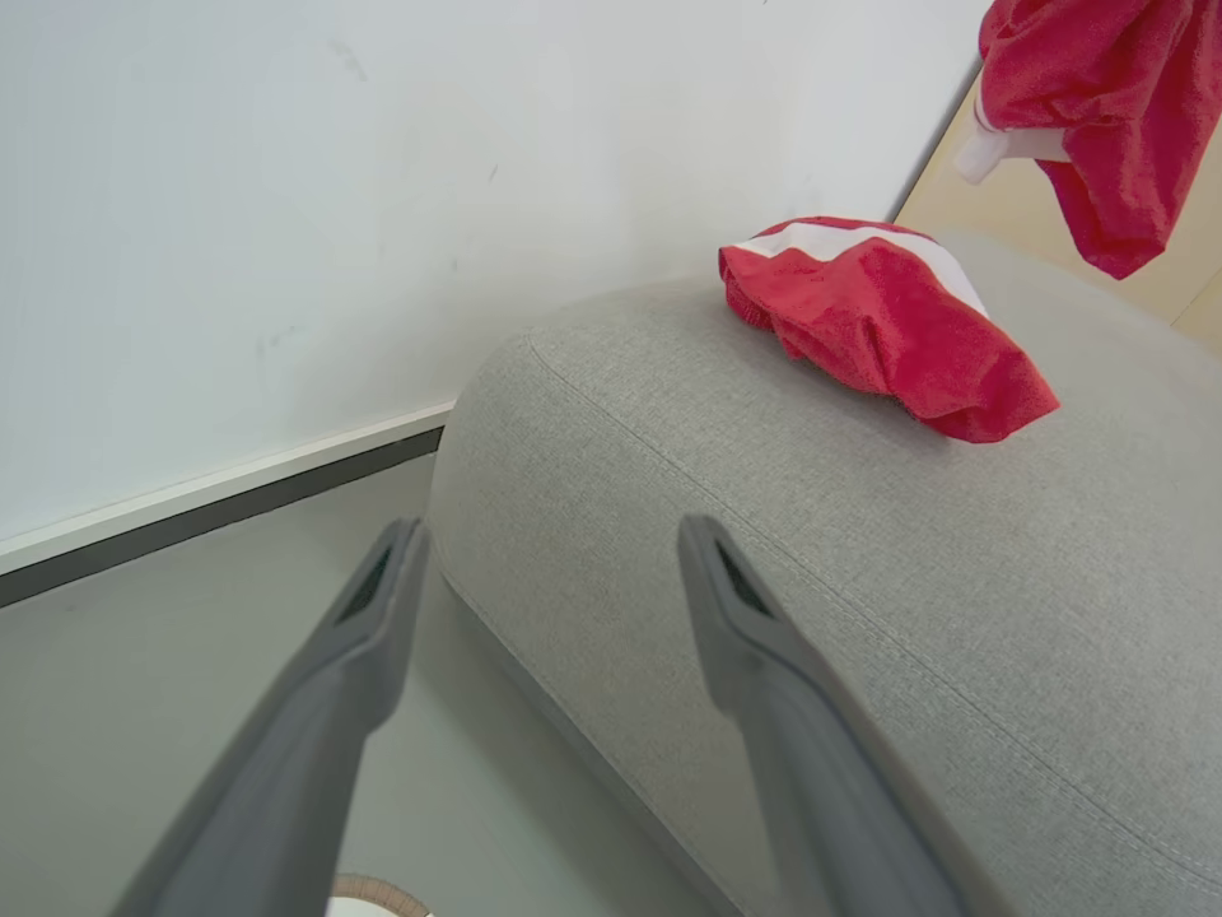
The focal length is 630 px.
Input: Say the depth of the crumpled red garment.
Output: 37.3 cm
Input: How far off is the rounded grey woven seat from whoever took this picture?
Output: 32.6 cm
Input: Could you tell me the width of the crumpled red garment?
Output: 10.5 cm
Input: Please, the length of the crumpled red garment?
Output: 22.8 cm
